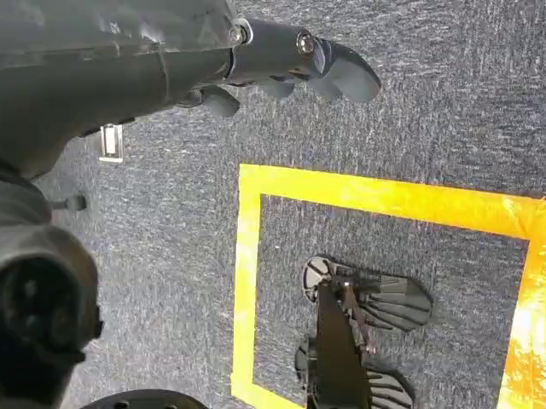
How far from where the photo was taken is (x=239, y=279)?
840 mm

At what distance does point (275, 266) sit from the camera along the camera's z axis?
77.4 centimetres

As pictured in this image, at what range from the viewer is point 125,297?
3.707 ft

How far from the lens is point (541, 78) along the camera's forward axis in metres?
0.473

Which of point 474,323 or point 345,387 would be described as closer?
point 345,387

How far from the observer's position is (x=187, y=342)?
98.8 centimetres

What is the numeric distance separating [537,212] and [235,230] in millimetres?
555

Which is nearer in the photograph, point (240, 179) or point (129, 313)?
point (240, 179)

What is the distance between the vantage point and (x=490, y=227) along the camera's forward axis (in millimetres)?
527

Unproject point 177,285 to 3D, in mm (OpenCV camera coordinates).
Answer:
(-249, 214, 974)

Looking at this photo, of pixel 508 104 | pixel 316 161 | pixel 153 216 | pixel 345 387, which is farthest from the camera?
pixel 153 216

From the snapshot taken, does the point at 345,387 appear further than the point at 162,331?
No

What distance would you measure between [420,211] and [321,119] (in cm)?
23.5

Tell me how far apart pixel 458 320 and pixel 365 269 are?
163 mm

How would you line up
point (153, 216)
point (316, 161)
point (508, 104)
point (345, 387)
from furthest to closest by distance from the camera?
1. point (153, 216)
2. point (316, 161)
3. point (508, 104)
4. point (345, 387)

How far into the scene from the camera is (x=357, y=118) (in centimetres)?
62.5

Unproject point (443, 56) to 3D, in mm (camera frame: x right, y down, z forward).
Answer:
(250, -218, 538)

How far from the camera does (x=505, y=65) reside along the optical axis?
49.5 centimetres

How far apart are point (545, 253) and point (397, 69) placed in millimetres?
340

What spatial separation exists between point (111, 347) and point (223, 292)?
0.606 m

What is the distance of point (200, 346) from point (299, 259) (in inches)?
16.42

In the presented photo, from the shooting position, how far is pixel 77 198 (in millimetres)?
1183

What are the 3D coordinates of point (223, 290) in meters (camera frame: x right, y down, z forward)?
(-0.115, 0.204, 0.876)
